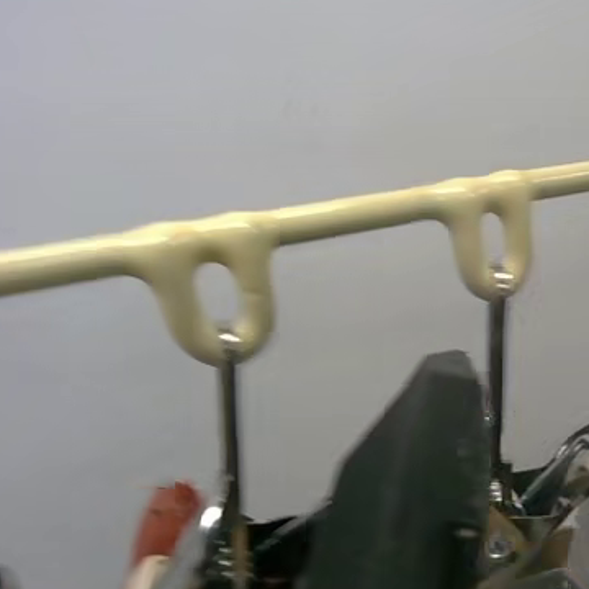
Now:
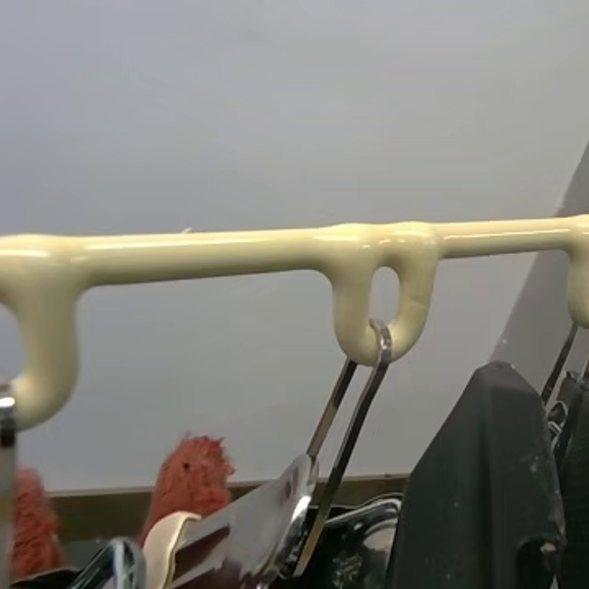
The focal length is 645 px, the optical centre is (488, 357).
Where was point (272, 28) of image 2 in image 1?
[335, 122]
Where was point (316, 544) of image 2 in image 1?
on the gripper
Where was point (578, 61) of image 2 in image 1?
out of view
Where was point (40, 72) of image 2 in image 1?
[151, 213]
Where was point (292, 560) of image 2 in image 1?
on the gripper
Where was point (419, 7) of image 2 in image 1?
[464, 66]
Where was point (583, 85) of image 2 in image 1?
out of view
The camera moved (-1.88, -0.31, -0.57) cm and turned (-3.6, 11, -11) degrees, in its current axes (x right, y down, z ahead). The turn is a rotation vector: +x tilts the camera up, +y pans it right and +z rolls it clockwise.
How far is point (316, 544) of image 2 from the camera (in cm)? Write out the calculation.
Match in image 1: it moves with the camera, so can't triangulate
Depth by eye ≈ 10.8 cm
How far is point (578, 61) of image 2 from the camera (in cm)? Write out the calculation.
Match in image 1: out of view, so can't triangulate
Depth by eye ≈ 80.1 cm
